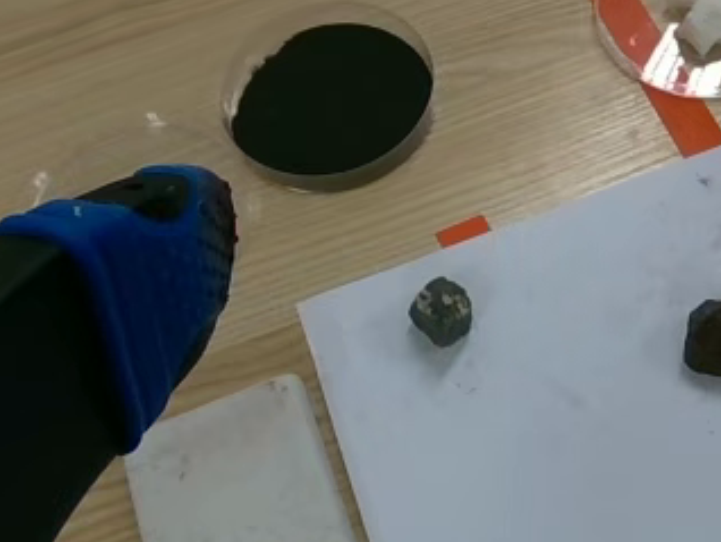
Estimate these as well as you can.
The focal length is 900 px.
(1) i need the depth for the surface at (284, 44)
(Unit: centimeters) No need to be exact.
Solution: 39 centimeters
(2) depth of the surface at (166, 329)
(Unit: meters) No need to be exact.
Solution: 0.10 meters
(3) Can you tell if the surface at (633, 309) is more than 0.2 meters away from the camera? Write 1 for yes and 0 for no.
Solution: 1
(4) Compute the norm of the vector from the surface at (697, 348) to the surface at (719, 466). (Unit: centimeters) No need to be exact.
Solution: 4 centimeters
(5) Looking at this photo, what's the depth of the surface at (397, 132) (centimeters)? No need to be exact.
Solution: 36 centimeters
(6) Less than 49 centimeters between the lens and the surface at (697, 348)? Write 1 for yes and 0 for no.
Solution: 1
